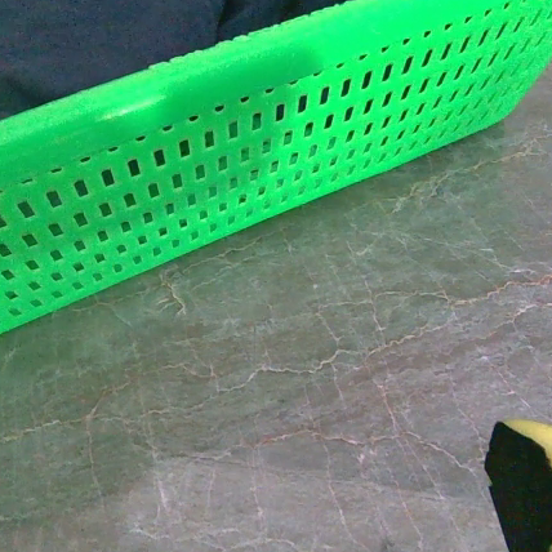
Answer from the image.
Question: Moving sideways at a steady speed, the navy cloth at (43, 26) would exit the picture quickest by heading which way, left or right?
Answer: left

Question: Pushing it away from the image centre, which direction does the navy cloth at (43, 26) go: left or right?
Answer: left

